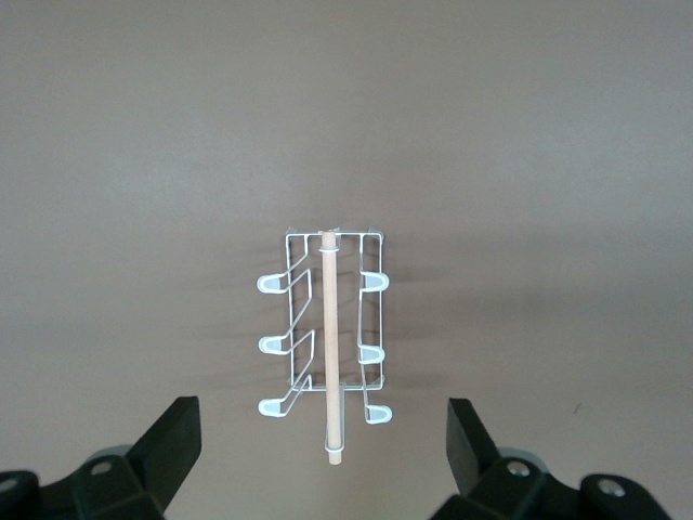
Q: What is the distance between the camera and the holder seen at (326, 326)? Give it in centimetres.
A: Approximately 43cm.
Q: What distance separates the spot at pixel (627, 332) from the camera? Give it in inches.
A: 24in.
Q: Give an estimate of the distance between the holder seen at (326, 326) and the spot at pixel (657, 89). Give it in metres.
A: I get 0.55m.
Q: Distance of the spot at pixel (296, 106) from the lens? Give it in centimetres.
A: 56cm from the camera.
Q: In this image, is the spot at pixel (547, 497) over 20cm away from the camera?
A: Nope.
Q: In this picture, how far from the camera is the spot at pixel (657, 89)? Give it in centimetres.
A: Its depth is about 56cm.
